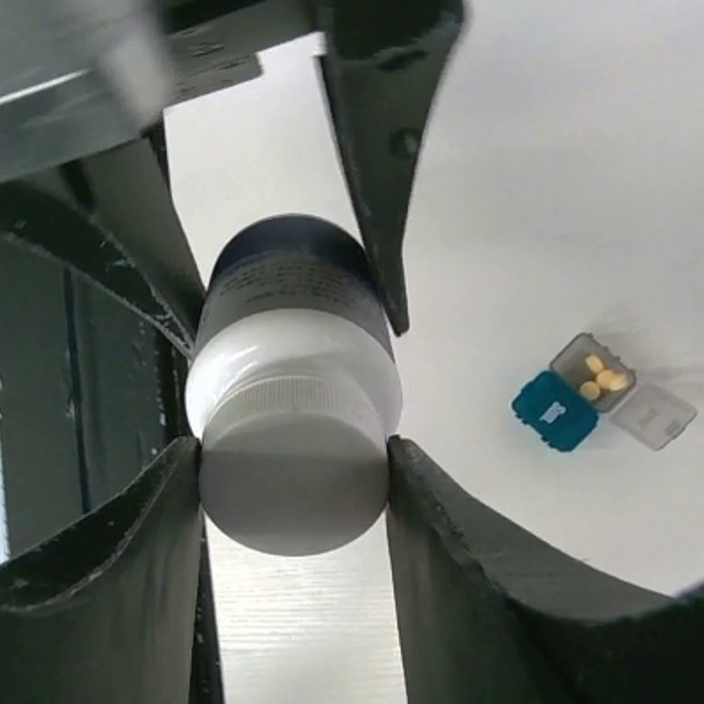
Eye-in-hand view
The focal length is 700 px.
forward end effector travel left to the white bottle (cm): 0.6
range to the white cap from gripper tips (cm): 1.3
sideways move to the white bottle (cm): 0.1 to the left
